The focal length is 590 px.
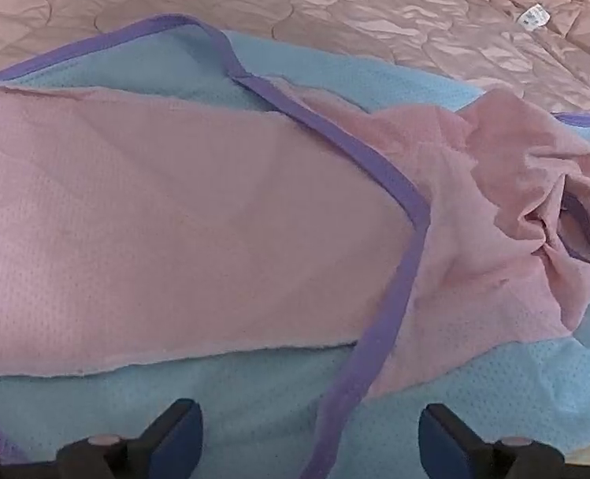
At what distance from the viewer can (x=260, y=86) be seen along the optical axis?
1.040 ft

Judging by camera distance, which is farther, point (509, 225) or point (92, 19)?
point (92, 19)

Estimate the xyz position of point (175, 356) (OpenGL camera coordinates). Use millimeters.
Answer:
(-38, -37, -182)

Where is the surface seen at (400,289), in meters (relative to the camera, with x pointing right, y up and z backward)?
(0.041, -0.019, -0.227)

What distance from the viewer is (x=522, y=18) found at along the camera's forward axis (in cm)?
57.4

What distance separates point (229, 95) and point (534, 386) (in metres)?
0.210

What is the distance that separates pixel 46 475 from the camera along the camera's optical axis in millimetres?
90

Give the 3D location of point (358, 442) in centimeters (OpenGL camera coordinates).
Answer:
(2.0, -6.2, -17.4)

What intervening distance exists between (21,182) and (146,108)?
0.083 meters

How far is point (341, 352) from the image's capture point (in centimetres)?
19.8

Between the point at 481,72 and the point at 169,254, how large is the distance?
1.057 feet

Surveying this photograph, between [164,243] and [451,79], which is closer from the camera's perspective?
[164,243]

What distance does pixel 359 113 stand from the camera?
325 millimetres

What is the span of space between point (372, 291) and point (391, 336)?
2.2 centimetres

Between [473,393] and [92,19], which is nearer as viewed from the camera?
[473,393]

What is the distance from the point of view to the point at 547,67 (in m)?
0.504

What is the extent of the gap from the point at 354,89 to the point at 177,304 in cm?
19.7

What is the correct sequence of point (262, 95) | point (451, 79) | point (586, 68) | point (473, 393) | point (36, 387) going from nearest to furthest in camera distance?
1. point (36, 387)
2. point (473, 393)
3. point (262, 95)
4. point (451, 79)
5. point (586, 68)

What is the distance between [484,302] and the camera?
0.234 meters

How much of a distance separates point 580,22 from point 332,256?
1.929 feet

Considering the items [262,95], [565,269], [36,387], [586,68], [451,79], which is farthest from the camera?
[586,68]

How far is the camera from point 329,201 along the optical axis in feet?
0.859

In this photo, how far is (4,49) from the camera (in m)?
0.298
